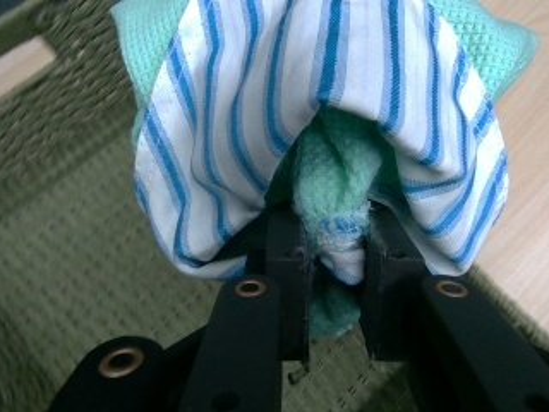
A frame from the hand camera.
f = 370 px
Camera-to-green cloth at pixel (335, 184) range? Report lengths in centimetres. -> Around 8.9 centimetres
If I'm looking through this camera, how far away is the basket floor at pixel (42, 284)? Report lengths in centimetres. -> Around 31.0 centimetres
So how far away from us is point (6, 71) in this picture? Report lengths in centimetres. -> Around 36.4 centimetres
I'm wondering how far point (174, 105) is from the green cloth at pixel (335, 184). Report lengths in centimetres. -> Around 4.3 centimetres
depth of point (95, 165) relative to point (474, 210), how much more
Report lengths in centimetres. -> Around 24.9 centimetres
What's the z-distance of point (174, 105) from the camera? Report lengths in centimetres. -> Around 9.2 centimetres
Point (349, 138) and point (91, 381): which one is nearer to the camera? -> Point (91, 381)
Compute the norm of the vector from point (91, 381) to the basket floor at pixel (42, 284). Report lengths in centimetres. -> Around 30.5 centimetres
